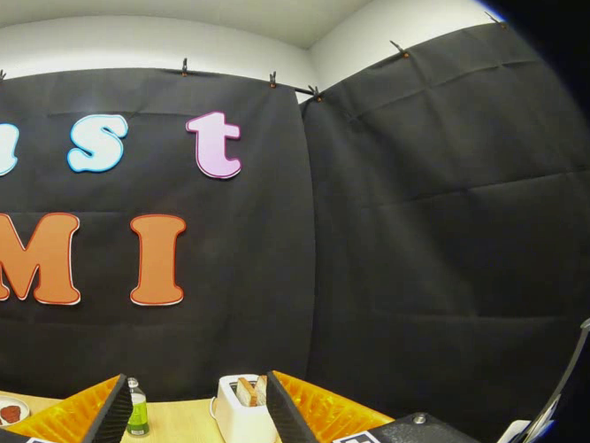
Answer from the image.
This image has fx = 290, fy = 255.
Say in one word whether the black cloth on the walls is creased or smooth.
Creased
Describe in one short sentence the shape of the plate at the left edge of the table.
The plate is round.
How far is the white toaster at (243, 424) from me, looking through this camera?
18.2 in
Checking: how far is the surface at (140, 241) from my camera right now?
29.9 in
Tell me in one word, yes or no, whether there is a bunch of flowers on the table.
No
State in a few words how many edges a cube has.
Twelve edges
